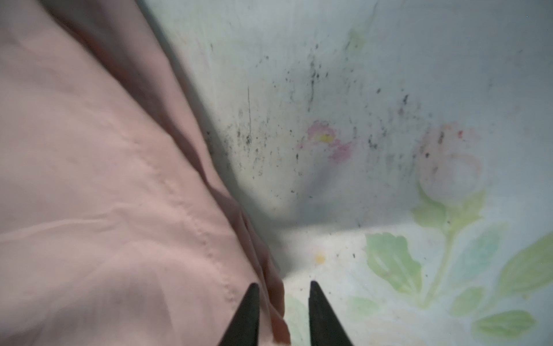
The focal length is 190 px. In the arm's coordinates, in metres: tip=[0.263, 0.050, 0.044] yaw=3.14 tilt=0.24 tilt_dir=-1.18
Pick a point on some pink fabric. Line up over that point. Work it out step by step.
Pink fabric: pixel (135, 254)
Where the gripper would land: (283, 250)
Gap right in the image ≈ -0.085 m
Gap up in the image ≈ 0.005 m (measured in the arm's xy plane; from this camera angle, the point appears below the landing spot)
Image right, in the arm's axes = (cos(yaw), sin(yaw)) = (cos(3.14), sin(3.14)) = (-1.000, 0.002)
Image up, in the arm's axes = (-sin(yaw), cos(yaw)) = (-0.002, -1.000)
Move = gap right * image right + gap up * image up = -0.085 * (-1.000, 0.002) + 0.005 * (-0.002, -1.000) = (0.085, -0.005) m
Goal = tip + move = (0.263, 0.050) + (0.085, -0.005) = (0.348, 0.045) m
Distance to move = sqrt(0.085^2 + (-0.005)^2) = 0.085 m
Lined up before the move (within 0.02 m)? 0.085 >= 0.02, so no
